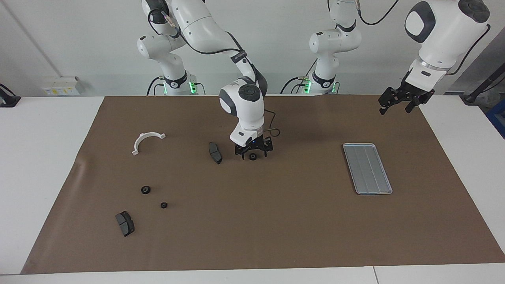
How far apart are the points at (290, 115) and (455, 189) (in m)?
0.732
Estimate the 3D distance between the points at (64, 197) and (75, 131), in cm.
32.7
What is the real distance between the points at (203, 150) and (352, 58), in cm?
142.4
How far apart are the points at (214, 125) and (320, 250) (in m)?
0.680
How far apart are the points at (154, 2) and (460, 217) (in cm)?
130.5
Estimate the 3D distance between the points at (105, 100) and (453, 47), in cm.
136.1
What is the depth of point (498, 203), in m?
0.943
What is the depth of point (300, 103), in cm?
122.2
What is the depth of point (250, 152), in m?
1.033
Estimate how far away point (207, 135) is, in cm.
109.3
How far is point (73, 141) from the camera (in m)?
1.055
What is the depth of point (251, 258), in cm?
79.7
